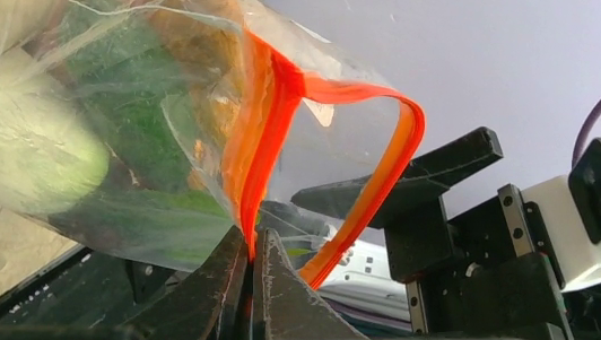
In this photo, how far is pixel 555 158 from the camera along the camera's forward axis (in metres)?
0.668

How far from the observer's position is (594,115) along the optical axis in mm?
631

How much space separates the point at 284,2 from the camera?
70.3cm

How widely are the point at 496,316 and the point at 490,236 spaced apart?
44mm

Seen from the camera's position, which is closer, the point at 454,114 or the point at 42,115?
the point at 42,115

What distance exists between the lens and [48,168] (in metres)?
0.194

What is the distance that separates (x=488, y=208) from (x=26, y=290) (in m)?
0.313

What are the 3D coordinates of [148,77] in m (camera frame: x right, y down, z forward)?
(-0.058, -0.035, 0.181)

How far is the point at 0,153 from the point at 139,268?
0.277 meters

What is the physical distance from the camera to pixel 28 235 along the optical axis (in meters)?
0.335

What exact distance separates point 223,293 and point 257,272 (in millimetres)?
13

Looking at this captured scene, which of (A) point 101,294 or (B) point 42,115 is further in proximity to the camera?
(A) point 101,294

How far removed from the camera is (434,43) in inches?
26.06

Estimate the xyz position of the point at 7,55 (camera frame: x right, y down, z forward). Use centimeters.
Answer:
(-11.7, -4.5, 18.7)

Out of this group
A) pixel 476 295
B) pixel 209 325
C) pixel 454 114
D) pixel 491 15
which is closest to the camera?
pixel 209 325

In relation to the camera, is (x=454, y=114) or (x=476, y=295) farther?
(x=454, y=114)

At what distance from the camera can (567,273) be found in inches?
9.71

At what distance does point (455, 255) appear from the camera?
0.277 meters

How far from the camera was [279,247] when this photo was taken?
0.395 feet

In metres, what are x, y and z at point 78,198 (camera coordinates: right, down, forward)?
(-0.092, 0.012, 0.197)

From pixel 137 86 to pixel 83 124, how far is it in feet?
0.096

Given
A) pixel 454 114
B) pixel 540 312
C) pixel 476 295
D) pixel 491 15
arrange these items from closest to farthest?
pixel 540 312, pixel 476 295, pixel 491 15, pixel 454 114

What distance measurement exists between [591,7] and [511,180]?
24.2cm
